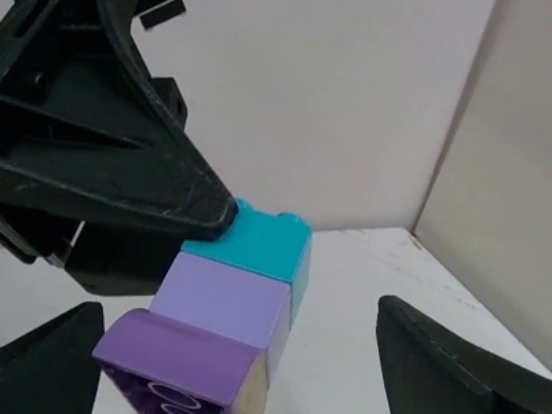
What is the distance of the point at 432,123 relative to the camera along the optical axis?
880 mm

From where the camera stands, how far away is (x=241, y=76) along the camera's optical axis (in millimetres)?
730

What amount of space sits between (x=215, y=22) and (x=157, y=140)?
0.560m

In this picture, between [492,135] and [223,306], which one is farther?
[492,135]

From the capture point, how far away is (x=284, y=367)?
1.988 feet

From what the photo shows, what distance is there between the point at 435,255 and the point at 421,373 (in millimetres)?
851

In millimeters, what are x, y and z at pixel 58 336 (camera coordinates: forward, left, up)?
(112, 46, -27)

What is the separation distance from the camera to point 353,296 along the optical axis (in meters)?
0.751

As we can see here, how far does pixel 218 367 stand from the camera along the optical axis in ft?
0.393

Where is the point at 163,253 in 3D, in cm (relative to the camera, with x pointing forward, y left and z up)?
(19.0, 4.0, -1.7)

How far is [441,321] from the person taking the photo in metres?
0.734

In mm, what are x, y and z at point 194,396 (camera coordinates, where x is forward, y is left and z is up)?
(116, 18, -42)

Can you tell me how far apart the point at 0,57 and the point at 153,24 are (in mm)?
107

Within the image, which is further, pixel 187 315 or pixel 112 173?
pixel 112 173

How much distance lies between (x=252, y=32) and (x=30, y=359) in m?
0.658

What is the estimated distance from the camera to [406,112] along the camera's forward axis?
2.792 ft

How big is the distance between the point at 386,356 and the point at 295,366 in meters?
0.495

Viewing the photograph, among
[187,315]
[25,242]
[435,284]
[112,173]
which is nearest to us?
[187,315]

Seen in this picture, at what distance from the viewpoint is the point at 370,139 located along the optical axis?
0.854 m

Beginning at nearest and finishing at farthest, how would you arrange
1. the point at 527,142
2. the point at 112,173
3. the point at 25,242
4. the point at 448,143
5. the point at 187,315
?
the point at 187,315, the point at 112,173, the point at 25,242, the point at 527,142, the point at 448,143

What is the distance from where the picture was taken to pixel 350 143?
0.845 m

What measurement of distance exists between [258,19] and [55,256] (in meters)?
0.568
